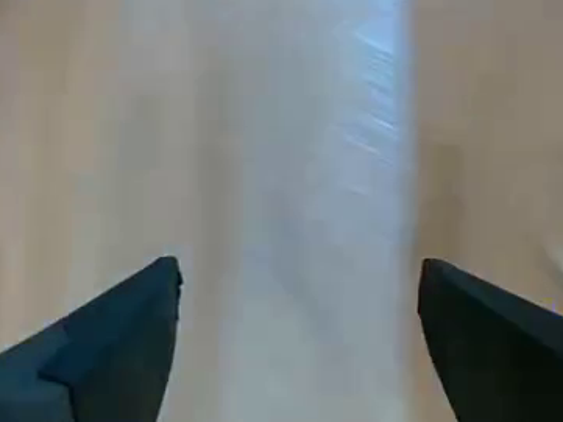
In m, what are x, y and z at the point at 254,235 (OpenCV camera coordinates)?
(-0.013, 0.012, 0.251)

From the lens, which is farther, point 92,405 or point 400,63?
point 400,63

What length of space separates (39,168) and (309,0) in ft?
0.570

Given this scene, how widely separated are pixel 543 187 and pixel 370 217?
0.275ft

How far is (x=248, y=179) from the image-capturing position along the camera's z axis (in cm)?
25.8

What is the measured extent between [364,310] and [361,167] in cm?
7.0

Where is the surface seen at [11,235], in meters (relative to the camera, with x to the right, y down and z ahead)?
(-0.142, 0.013, 0.262)

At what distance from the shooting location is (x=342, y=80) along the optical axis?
0.266 meters

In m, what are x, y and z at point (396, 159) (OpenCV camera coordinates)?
(0.057, -0.026, 0.254)

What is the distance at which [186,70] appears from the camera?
0.275 meters

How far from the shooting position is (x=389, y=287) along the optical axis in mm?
241

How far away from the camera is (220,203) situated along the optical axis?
256 mm

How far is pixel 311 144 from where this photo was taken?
0.259 metres

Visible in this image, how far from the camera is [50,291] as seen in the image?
0.254m

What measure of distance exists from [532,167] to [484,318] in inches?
7.51

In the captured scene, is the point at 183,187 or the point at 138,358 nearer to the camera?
the point at 138,358

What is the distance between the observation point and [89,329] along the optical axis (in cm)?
7.1

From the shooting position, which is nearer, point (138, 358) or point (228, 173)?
point (138, 358)

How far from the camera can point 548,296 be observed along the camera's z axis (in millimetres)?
234

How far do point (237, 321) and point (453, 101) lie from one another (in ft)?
0.505
